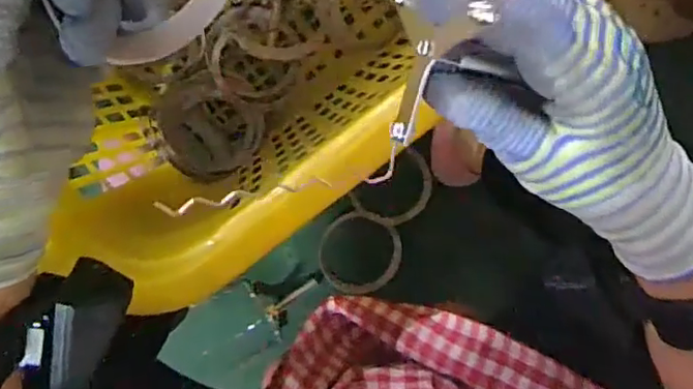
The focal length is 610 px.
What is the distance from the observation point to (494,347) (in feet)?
1.556

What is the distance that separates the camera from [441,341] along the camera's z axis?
1.609ft

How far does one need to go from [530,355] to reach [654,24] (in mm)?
537

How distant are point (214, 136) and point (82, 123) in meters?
0.533

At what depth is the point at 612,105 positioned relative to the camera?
0.230 m

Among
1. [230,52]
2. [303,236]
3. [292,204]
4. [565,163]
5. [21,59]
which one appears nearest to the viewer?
[21,59]

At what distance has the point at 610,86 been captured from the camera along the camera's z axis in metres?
0.227

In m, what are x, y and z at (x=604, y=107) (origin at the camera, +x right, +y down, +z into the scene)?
(0.097, -0.033, 0.230)

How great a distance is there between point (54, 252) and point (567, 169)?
35.2 centimetres

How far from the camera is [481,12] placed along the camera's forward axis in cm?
21.3

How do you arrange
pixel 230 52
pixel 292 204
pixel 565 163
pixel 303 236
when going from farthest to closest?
1. pixel 303 236
2. pixel 230 52
3. pixel 292 204
4. pixel 565 163

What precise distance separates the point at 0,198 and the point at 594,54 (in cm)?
22.7

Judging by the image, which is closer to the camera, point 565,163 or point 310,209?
point 565,163

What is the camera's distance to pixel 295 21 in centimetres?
77.0

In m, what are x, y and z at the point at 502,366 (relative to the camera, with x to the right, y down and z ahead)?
(0.120, 0.133, 0.470)

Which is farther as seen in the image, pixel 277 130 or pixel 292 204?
pixel 277 130

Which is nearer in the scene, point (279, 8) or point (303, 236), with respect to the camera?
point (279, 8)

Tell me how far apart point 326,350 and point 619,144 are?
1.169ft

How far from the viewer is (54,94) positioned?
247 millimetres

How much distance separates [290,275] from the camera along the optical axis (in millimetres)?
832

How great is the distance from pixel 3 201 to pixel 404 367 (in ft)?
1.199

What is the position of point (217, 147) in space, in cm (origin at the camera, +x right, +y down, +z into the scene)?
(-16.8, -6.1, 79.5)

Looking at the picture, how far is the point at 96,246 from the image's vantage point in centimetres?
46.5
